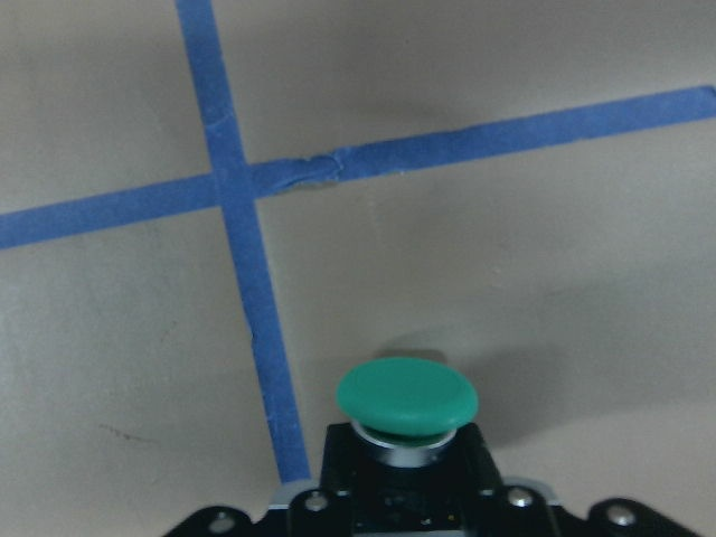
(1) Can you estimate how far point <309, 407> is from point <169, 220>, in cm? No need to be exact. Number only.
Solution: 8
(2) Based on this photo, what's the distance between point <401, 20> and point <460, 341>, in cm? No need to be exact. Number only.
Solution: 10
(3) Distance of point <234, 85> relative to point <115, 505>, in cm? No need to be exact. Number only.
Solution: 15
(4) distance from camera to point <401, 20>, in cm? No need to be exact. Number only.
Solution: 16
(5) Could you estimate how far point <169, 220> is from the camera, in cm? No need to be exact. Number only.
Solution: 16
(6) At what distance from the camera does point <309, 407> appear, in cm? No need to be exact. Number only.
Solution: 17
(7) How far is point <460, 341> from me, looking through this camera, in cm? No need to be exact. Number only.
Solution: 17
